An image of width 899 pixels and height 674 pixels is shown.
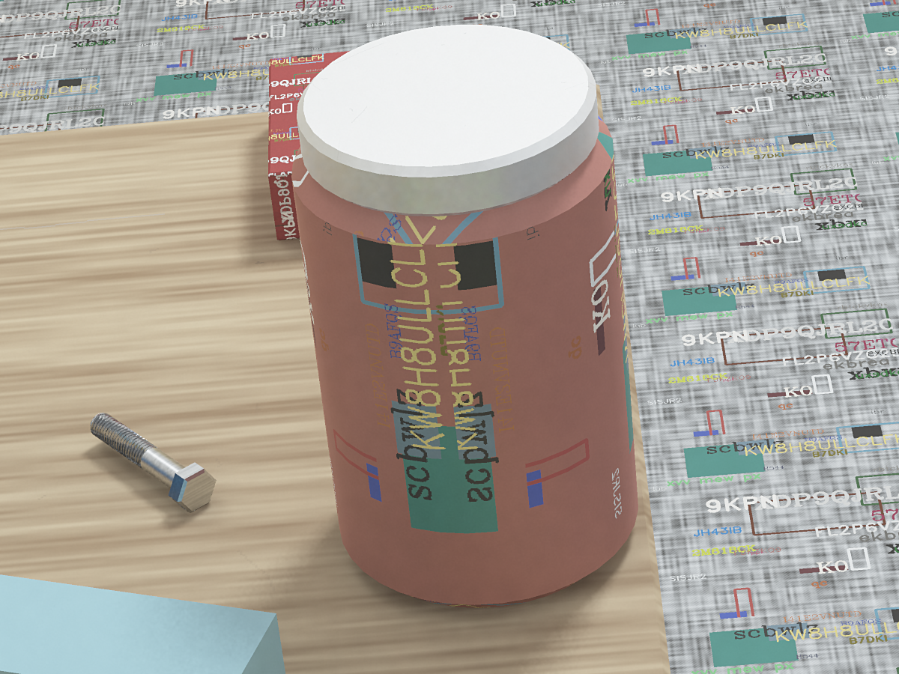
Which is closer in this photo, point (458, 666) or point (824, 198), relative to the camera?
point (458, 666)

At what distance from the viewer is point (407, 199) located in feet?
2.625

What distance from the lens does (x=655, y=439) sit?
2476 mm

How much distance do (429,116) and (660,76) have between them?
7.092 ft

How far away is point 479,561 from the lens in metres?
0.859

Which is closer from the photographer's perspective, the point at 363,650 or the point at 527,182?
the point at 527,182

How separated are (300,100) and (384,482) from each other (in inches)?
4.21

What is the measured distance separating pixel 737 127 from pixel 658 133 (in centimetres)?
7.3

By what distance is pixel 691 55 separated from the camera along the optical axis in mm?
2989

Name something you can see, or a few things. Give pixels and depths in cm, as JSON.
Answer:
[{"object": "bolt", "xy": [156, 463], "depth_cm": 93.1}]

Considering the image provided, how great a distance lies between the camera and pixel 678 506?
240.0cm

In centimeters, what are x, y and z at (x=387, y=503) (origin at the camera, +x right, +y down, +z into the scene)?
(-1.7, 4.6, 85.8)

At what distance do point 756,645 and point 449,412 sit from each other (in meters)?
1.454

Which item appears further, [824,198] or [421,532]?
[824,198]

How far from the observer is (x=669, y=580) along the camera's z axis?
232.7 centimetres

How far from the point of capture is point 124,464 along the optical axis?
37.34 inches

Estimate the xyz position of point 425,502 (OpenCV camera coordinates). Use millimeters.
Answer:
(-7, 45, 851)

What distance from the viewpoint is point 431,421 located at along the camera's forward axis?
83.4 cm
